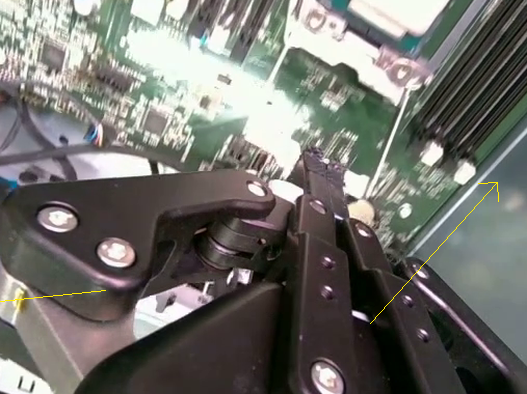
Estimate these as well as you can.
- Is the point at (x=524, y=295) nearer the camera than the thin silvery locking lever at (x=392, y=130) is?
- No
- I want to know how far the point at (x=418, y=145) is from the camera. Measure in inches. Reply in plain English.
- It's about 7.8 inches away.
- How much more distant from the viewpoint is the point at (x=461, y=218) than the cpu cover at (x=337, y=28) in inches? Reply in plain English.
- By about 1.3 inches.
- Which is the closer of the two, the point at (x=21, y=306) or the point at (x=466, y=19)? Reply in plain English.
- The point at (x=21, y=306) is nearer.
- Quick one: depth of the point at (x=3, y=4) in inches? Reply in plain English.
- It's roughly 8.0 inches from the lens.
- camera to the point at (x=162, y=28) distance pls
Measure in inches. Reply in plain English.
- It's roughly 7.9 inches from the lens.
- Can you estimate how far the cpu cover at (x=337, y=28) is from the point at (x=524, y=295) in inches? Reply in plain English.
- 7.8 inches
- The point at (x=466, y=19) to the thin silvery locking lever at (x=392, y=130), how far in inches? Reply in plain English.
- It's about 2.3 inches.
